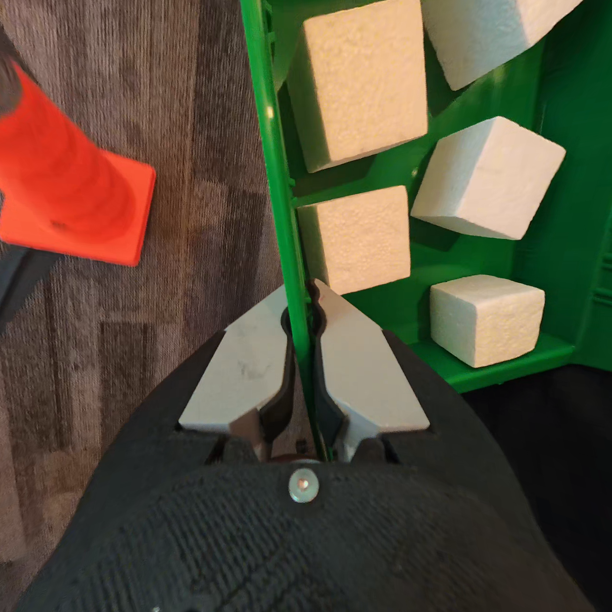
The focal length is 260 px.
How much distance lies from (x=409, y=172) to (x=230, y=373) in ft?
0.536

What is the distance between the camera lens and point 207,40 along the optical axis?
0.729 metres

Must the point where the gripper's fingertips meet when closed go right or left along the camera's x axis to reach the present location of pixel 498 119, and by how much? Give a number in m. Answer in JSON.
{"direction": "right", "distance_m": 0.095}

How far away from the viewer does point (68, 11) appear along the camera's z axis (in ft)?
2.058

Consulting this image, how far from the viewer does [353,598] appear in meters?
0.038

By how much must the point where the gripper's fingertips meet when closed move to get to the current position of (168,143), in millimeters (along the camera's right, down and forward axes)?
(-414, -472, 619)

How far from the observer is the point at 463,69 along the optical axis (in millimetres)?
140

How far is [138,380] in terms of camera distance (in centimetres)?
95.7

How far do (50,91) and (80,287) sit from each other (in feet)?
1.692

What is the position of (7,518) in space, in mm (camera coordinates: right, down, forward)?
(-1103, 784, 948)

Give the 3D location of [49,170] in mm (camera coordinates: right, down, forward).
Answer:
(-450, -238, 451)

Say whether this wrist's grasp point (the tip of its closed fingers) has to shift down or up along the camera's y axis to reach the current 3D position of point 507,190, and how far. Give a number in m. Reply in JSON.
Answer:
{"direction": "up", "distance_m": 0.048}

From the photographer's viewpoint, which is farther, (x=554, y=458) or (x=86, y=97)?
(x=86, y=97)

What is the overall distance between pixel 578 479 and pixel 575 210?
167 millimetres

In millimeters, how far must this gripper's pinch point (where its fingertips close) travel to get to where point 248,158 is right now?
871

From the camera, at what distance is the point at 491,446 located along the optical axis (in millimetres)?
60

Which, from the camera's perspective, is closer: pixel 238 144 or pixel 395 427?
pixel 395 427

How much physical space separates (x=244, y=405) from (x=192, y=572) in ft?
0.107

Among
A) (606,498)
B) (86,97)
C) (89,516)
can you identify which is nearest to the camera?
(89,516)

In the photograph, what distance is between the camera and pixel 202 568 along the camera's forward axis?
1.58 inches

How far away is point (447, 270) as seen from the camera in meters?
0.196

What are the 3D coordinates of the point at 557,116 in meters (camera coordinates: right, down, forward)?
(0.161, -0.121, 0.164)

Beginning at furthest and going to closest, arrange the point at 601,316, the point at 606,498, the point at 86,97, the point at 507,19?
the point at 86,97, the point at 601,316, the point at 606,498, the point at 507,19

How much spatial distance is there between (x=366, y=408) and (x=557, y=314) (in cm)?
20.4

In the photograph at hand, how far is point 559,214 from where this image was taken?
174mm

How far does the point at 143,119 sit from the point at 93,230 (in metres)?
0.365

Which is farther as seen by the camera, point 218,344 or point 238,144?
point 238,144
